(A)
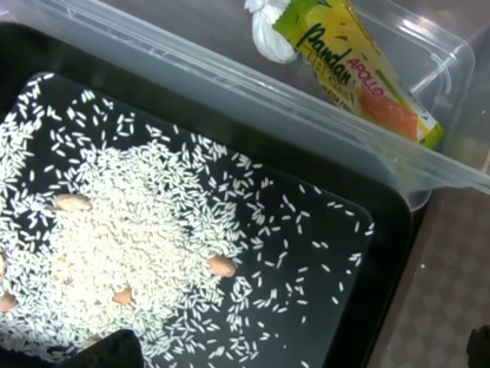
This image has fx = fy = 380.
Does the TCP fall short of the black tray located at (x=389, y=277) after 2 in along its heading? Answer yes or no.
Yes
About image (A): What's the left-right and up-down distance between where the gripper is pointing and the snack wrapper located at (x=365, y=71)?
Right: 1.6 in; up: 1.8 in
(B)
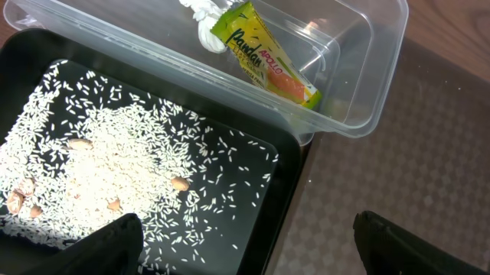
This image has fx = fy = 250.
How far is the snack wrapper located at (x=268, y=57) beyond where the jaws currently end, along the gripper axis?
Approximately 7.5 in
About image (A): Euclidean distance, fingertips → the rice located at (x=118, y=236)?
Approximately 7.5 in
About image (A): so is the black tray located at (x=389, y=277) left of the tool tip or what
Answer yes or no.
No
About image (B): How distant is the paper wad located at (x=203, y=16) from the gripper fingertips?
Approximately 8.9 in
